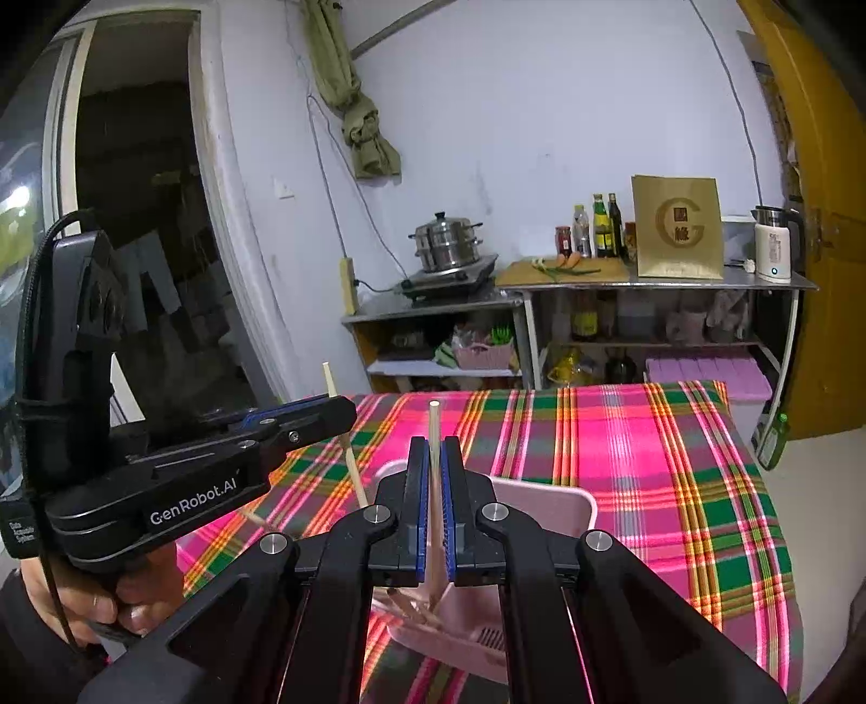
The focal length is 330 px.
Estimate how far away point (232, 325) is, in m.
1.709
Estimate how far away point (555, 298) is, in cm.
125.8
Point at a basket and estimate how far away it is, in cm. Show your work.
Pixel: (479, 355)
Opposite edges: (456, 359), (513, 354)
Size in the image = sqrt((513 - 456)^2 + (359 - 354)^2) = 57 px
Physical size ≈ 21.3 cm
Distance from the camera = focal length * physical size / size in the image = 330 * 21.3 / 57 = 123.3 cm
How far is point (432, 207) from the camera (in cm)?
144.7
